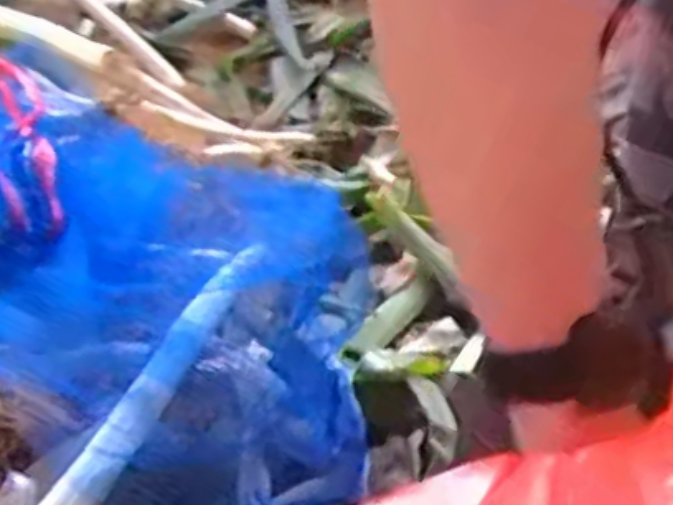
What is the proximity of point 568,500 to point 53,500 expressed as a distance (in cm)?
27.8

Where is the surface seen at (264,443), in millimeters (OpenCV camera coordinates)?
(-45, 117, 584)

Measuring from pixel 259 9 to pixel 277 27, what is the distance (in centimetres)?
5.2

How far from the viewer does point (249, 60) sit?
44.08 inches

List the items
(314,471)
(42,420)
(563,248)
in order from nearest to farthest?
(563,248) < (42,420) < (314,471)

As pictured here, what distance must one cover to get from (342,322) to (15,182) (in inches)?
10.71

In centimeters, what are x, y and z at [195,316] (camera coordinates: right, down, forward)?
(-7.9, 3.5, 52.2)

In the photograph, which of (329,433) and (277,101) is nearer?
(329,433)

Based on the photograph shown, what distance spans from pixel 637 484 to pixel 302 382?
39.2 centimetres

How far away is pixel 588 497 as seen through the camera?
0.24 meters

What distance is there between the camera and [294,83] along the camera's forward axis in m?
1.06

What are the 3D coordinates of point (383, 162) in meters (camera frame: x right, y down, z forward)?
(0.045, -0.087, 0.917)

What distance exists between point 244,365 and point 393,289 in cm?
21.3

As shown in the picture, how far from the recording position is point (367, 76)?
1.05m

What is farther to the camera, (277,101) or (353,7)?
(353,7)

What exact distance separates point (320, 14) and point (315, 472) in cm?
74.0

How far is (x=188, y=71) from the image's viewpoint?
3.518 ft

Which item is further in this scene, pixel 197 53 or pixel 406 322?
pixel 197 53

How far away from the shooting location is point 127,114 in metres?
0.72

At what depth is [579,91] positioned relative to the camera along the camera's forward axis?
33.0 centimetres

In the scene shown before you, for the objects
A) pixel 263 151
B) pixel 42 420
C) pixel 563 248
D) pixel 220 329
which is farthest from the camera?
pixel 263 151

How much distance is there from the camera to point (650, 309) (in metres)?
0.38

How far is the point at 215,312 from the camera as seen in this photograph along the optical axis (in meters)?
0.54
